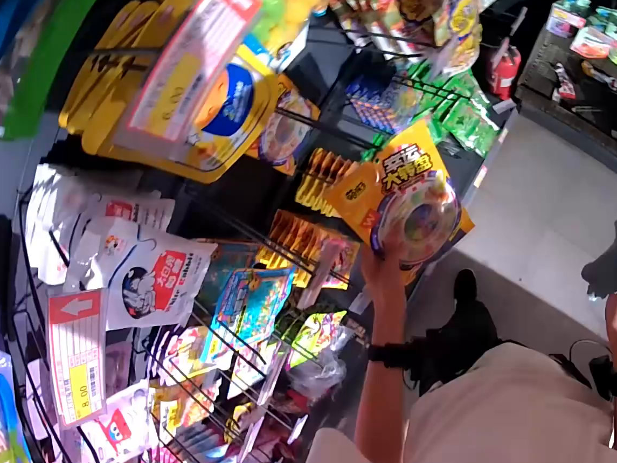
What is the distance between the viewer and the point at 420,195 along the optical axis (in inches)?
19.33

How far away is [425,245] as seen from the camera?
54.9cm

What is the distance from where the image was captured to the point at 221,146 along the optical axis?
40.7 centimetres

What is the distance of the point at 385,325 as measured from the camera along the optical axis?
470 millimetres

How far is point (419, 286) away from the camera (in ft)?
4.054

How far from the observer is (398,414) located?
418mm

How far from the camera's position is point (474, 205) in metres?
1.234

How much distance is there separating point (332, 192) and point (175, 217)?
343 millimetres

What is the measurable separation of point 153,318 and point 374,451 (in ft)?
1.079

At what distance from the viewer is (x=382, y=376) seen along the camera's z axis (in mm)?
438

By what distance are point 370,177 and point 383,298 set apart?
0.183 m

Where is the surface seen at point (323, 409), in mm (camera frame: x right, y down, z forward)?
(36, 794, 1348)

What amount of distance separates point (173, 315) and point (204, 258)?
7.8 cm

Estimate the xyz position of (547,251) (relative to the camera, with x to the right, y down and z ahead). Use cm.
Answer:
(103.4, 5.1, 118.0)

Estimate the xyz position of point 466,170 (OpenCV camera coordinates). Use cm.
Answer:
(59.2, -25.5, 116.6)

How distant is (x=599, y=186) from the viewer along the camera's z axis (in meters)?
1.015
